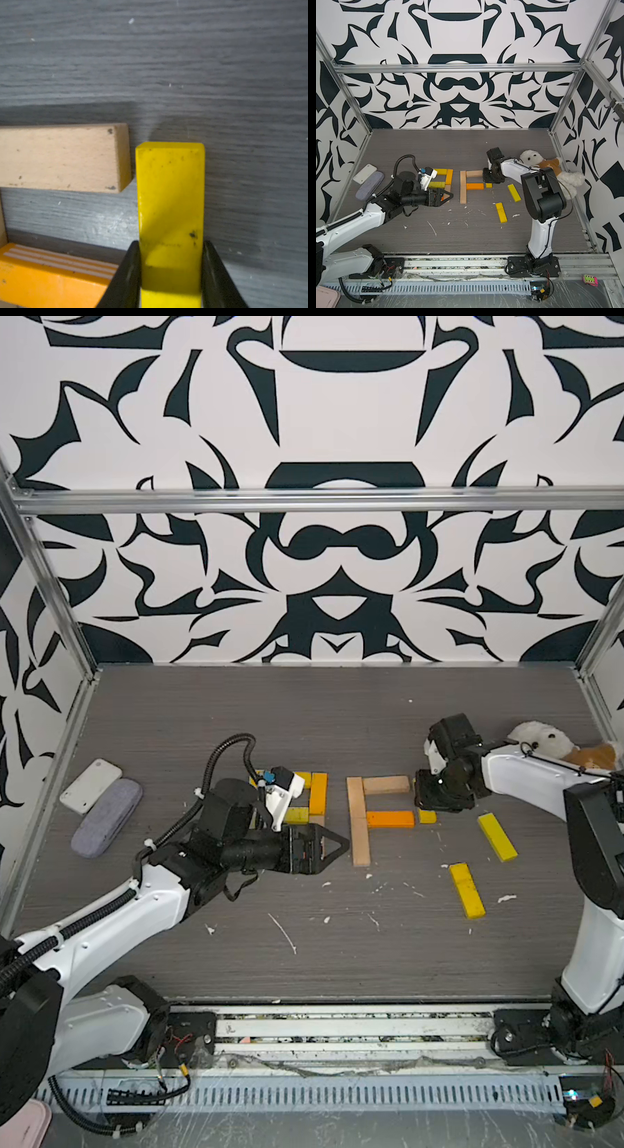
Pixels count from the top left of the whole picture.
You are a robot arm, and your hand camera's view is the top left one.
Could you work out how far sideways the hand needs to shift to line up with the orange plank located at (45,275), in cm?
It comes to 7.5 cm left.
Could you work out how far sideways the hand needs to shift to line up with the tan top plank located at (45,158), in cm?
It comes to 6.5 cm left.
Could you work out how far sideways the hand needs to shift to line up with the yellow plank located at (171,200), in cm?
It comes to 0.2 cm left.
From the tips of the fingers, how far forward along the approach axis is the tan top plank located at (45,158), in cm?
1.6 cm in the pointing direction.
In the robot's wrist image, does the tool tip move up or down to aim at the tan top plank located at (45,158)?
Shift up.
